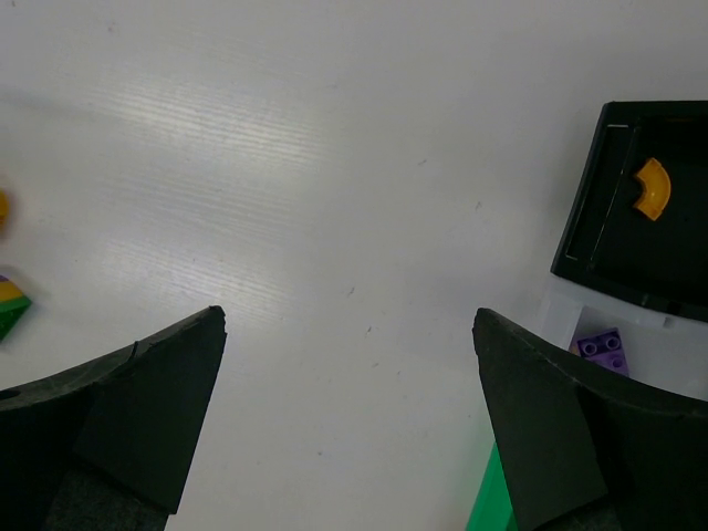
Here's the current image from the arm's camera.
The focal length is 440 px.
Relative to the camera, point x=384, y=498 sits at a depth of 0.39 metres.
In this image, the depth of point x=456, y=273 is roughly 0.34 metres.
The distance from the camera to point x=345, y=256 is 0.35 metres.
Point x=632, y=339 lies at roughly 0.33 metres from the camera.
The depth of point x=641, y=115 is 0.26 metres.
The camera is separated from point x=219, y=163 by 0.34 metres.
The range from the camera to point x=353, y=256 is 0.35 metres.
